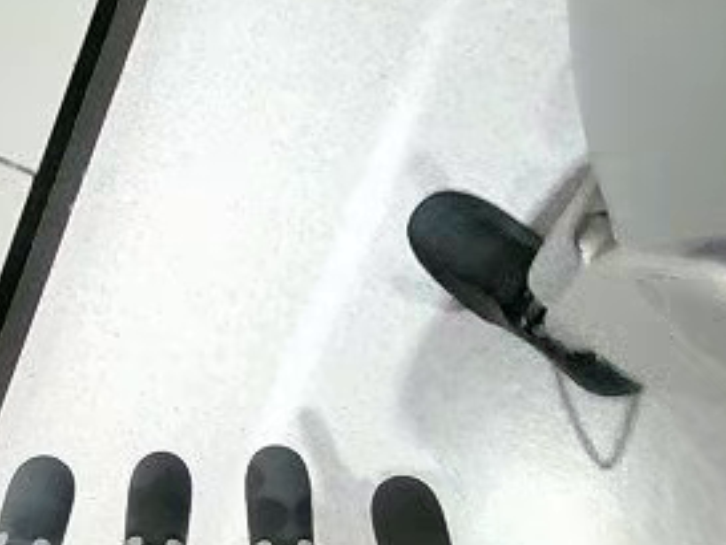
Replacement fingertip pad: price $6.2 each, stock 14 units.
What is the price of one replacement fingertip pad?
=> $6.2 each
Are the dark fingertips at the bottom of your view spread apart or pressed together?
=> Spread apart
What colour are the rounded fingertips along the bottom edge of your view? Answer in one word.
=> Black
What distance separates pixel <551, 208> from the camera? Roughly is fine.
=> 61 cm
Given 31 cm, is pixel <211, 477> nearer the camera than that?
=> No
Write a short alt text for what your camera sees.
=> Dark rounded fingertips reach over a pale speckled surface, with a grey shape at the right.
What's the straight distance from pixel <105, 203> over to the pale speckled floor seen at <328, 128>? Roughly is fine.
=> 19 cm
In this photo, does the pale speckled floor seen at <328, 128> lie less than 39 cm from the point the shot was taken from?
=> No
